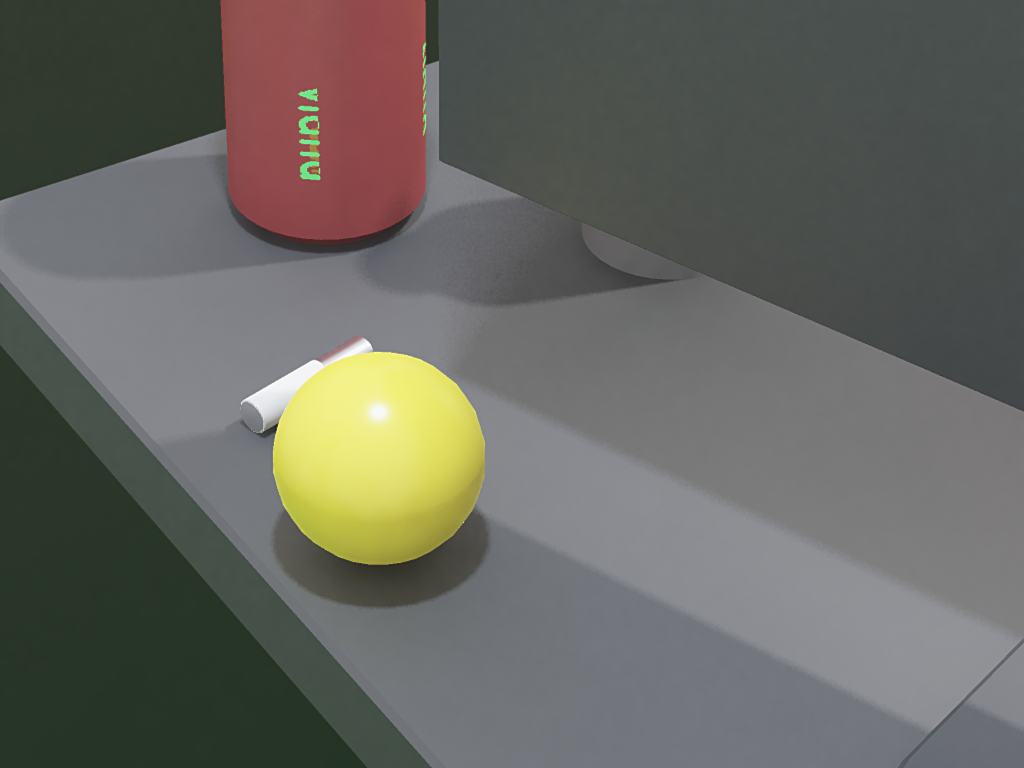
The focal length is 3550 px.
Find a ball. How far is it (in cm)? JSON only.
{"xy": [379, 458], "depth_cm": 91.9}
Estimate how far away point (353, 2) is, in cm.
102.2
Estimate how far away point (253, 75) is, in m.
1.043
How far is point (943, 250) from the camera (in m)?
0.870
